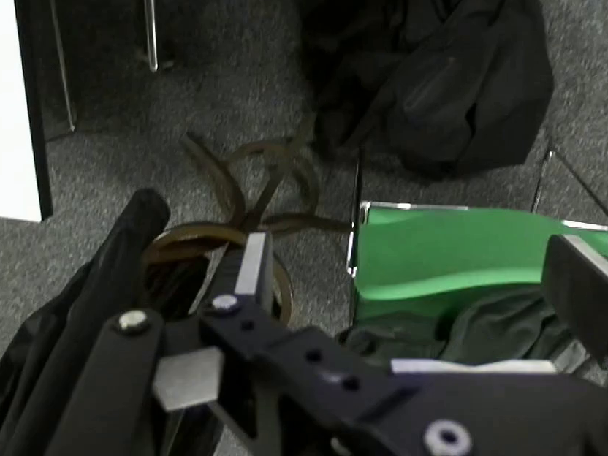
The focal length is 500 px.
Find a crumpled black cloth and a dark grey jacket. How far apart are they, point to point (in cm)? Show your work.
Crumpled black cloth: at (435, 68), depth: about 105.6 cm
Dark grey jacket: at (500, 321), depth: about 100.4 cm
Gap across the image: about 53.4 cm
Depth gap = 105.6 - 100.4 = 5.2 cm
Straight-line distance = sqrt(gap across the image^2 + depth gap^2) = sqrt(53.4^2 + 5.2^2) = 53.7 cm
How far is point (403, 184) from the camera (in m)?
1.34
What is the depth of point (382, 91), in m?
1.09
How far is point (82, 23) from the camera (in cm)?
127.1
